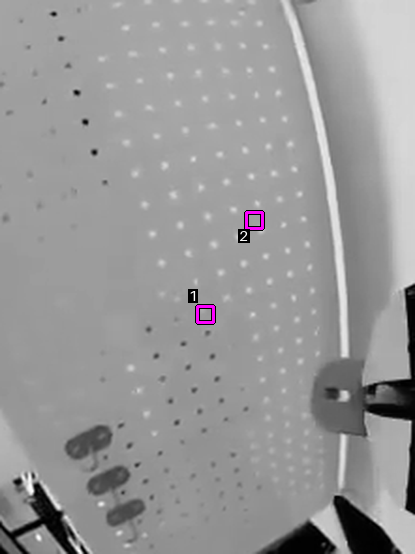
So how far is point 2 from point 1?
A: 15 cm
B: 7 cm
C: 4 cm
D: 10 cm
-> D: 10 cm
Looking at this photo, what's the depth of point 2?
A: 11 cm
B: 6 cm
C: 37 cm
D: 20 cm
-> C: 37 cm
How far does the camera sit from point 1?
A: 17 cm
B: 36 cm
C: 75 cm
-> B: 36 cm
